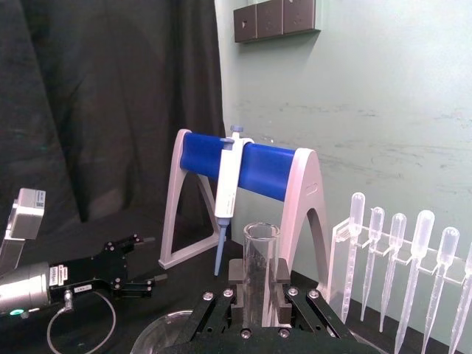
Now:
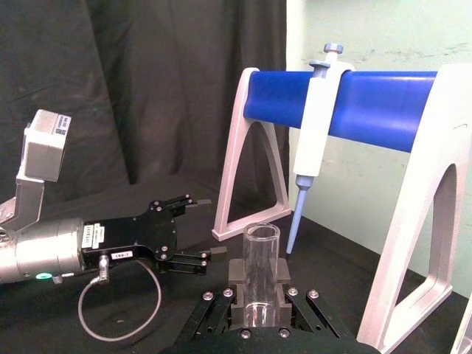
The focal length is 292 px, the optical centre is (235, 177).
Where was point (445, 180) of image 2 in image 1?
[313, 216]
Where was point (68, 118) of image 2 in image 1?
[44, 192]
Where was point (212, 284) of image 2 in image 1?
[157, 304]
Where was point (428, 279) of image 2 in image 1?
[319, 284]
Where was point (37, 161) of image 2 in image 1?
[22, 227]
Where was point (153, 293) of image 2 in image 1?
[108, 317]
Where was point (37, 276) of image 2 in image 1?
[11, 313]
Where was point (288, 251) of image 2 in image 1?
[216, 274]
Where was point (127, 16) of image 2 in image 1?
[78, 75]
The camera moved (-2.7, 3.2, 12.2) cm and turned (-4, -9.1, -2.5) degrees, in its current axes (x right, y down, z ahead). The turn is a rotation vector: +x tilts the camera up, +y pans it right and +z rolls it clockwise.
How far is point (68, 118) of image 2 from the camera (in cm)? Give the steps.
In image 1: (44, 192)
Lens distortion: small
Without the rotation = (44, 192) rotated by (4, 9.1, 2.5) degrees = (104, 164)
Shift in y = 164 - 118 = 46 px
Pixels from centre = 164 - 177 = -13 px
Depth = (focal length × move down - pixels from centre × move ahead) / shift = (292 × 3.2 - (-13) × 12.2) / 46 = (934.4 - (-158.6)) / 46 = 1093 / 46 = 23.8 cm
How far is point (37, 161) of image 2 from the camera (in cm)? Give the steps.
In image 1: (22, 227)
Lens distortion: small
Without the rotation = (22, 227) rotated by (4, 9.1, 2.5) degrees = (86, 195)
Shift in x = 86 - 37 = 49 px
Pixels from centre = 86 - 235 = -149 px
Depth = (focal length × move right - pixels from centre × move ahead) / shift = (292 × (-2.7) - (-149) × 12.2) / 49 = (-788.4 - (-1817.8)) / 49 = 1029.4 / 49 = 21.0 cm
